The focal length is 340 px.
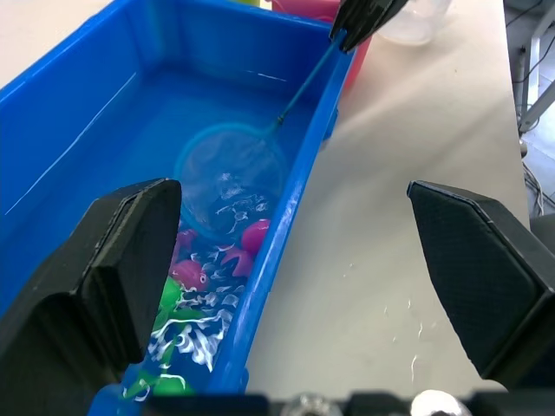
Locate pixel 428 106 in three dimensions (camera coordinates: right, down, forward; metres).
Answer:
(0.158, -0.102, 0.348)

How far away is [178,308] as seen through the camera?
0.634ft

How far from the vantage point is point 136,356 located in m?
0.068

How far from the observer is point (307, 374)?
0.191 metres

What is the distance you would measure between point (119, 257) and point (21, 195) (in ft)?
0.756

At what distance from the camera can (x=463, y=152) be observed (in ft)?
1.018

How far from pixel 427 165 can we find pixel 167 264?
269 millimetres

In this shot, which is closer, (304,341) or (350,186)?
(304,341)

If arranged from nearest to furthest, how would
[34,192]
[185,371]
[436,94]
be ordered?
[185,371]
[34,192]
[436,94]

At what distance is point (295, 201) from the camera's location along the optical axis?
176 millimetres

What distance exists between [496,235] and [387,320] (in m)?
0.165

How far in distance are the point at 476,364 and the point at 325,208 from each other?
0.193 metres

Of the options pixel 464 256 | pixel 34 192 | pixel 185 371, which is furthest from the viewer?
pixel 34 192

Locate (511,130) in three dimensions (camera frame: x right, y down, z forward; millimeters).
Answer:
(232, -73, 331)

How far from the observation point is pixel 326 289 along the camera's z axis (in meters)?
0.222

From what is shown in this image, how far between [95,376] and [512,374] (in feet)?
0.254

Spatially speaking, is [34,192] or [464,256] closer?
[464,256]

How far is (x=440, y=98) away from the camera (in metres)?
0.357

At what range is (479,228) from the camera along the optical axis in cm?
6.8

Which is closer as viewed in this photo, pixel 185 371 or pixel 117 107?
pixel 185 371

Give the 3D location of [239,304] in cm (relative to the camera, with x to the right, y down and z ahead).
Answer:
(-1.5, 4.2, 14.6)

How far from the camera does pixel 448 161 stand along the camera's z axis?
30.2 cm

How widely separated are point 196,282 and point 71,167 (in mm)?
142
